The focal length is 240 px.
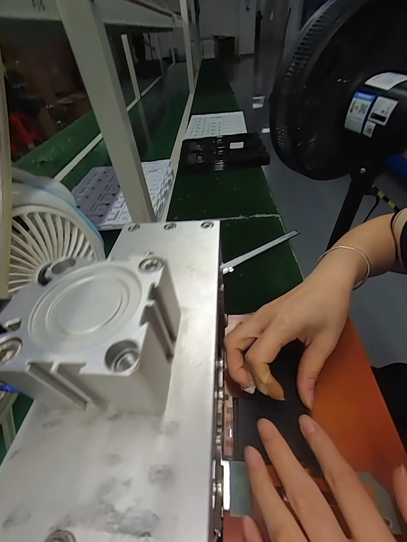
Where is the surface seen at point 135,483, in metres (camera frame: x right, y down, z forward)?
(-0.024, 0.074, 0.084)

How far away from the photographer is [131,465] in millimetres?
88

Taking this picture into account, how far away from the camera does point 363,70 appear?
48.4 cm

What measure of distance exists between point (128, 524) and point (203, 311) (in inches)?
3.32

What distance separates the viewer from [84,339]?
0.08 meters

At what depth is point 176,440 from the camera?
92 mm

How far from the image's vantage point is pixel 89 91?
0.35 m

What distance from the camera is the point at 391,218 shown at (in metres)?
0.32

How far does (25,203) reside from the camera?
291mm

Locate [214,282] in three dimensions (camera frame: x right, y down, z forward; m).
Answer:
(0.007, 0.007, 0.147)

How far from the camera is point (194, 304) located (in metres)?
0.14

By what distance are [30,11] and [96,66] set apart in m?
0.08

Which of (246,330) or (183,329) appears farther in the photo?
(246,330)

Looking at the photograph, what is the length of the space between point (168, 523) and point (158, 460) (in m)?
0.02

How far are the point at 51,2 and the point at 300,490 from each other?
523 mm

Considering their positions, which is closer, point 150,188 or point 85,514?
point 85,514

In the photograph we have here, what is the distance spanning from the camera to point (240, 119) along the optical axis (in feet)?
4.15

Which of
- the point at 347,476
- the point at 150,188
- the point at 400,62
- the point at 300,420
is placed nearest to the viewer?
the point at 347,476

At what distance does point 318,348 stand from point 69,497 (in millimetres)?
194

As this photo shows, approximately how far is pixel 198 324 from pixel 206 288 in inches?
0.99

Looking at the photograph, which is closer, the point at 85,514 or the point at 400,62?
the point at 85,514

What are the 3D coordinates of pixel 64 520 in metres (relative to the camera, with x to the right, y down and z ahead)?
(-0.046, 0.082, 0.079)

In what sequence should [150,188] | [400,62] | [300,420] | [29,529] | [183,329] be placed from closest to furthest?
[29,529] < [183,329] < [300,420] < [400,62] < [150,188]
